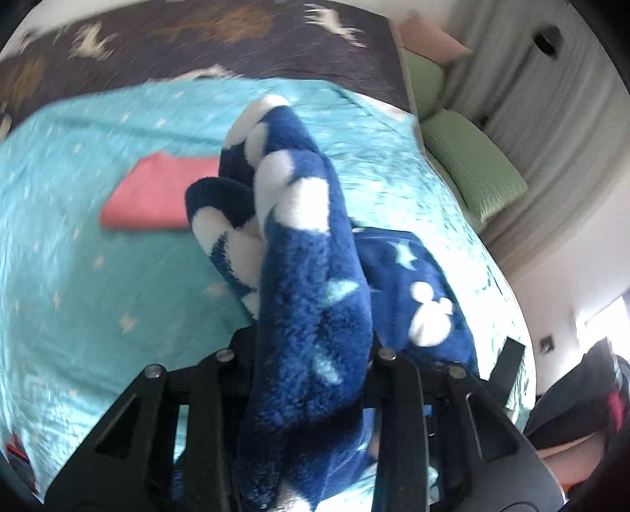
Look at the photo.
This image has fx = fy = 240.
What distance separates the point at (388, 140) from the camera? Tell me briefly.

Looks like 701mm.

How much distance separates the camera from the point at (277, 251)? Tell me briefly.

80mm from the camera.

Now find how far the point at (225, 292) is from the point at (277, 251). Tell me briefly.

Somewhere around 209mm.

